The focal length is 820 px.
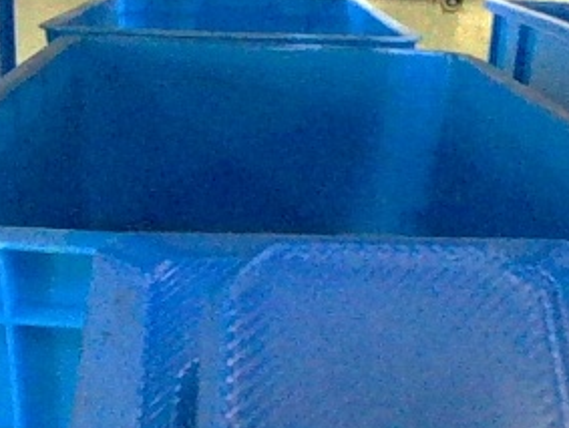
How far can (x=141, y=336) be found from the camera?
0.065 meters

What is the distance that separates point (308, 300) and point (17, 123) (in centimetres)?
41.5

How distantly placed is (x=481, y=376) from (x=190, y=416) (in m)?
0.023

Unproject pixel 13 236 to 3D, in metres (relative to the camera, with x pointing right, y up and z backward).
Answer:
(-0.080, -0.007, -0.236)

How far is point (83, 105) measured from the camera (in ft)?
2.077

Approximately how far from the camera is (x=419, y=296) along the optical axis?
6.7cm

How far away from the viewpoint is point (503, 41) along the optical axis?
40.51 inches

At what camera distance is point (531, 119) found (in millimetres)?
475

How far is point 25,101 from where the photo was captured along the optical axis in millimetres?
466

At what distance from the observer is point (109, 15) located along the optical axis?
0.965 m

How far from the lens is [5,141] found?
1.390 ft

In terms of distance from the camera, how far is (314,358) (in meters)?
0.064

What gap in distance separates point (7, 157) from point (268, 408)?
0.392m

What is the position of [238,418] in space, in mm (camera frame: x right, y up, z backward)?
(-4, -16, -62)

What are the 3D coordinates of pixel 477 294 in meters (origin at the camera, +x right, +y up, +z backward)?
(0.016, -0.007, -0.068)
